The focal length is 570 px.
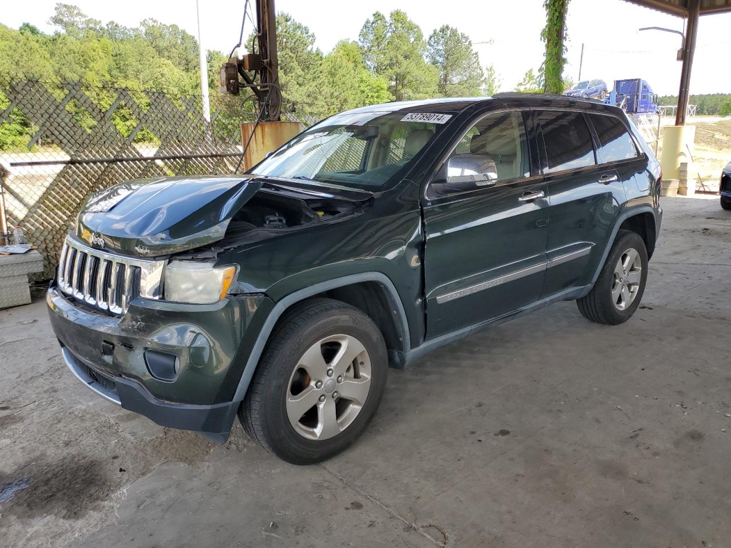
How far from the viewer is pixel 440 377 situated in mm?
3875

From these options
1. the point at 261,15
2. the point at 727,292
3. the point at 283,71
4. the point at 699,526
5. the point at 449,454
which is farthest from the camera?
the point at 283,71

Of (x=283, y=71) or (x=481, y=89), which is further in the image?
(x=481, y=89)

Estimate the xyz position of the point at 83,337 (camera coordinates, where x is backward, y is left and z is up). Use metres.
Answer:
(-2.70, 1.34, -0.30)

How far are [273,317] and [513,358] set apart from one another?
7.40 ft

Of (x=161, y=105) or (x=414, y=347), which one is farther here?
(x=161, y=105)

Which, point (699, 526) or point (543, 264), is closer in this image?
point (699, 526)

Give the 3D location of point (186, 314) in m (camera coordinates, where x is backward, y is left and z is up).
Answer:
(-2.40, 0.76, -0.17)

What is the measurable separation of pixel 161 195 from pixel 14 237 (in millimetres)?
4176

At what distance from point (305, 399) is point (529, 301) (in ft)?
5.98

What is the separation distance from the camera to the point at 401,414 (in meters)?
3.38

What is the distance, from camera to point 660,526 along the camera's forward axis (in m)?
2.38

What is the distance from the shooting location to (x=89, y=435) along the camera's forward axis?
323 centimetres

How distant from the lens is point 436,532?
238cm

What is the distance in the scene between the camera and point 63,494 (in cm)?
269

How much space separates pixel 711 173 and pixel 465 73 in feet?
178

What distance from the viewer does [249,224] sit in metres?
2.78

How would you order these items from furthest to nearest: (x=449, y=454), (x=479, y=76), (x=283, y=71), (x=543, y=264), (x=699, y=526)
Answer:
(x=479, y=76), (x=283, y=71), (x=543, y=264), (x=449, y=454), (x=699, y=526)

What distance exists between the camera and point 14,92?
6266mm

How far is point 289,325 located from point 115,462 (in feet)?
4.10

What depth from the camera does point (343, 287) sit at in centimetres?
295

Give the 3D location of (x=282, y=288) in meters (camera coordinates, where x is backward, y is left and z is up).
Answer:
(-2.54, 0.37, -0.07)

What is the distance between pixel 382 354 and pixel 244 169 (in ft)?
20.0
